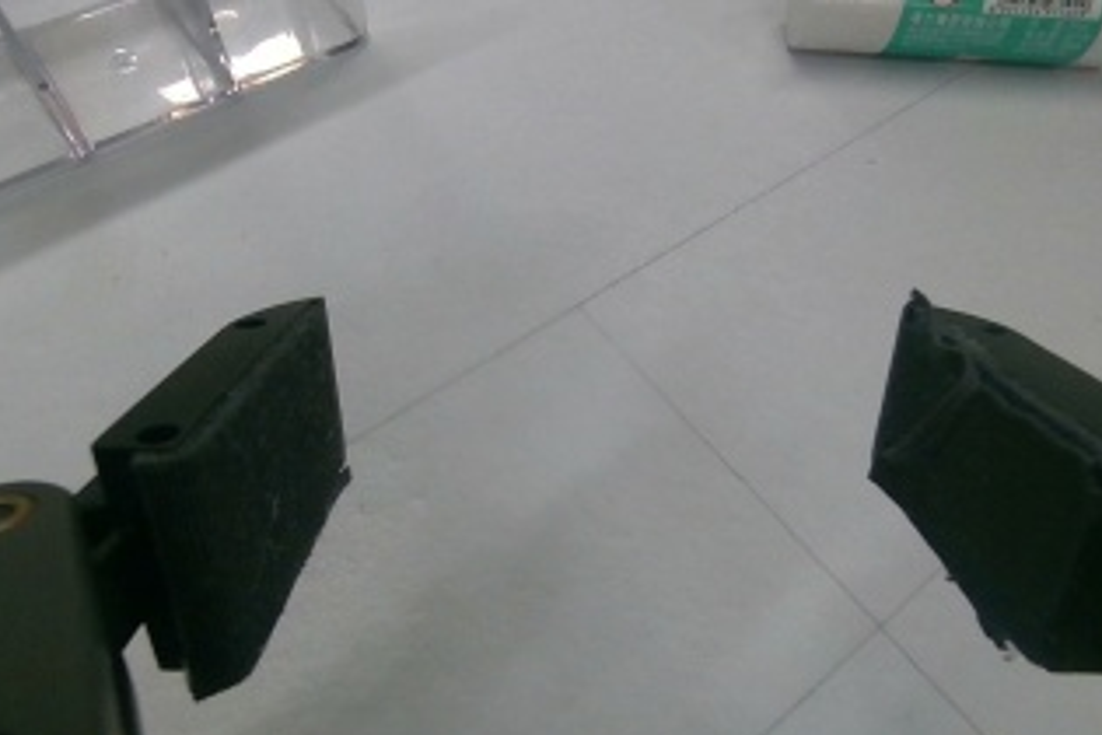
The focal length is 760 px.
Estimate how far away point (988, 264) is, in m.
0.189
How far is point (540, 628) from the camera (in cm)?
14.2
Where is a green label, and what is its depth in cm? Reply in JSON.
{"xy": [988, 40], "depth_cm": 21.1}
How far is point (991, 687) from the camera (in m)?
0.140
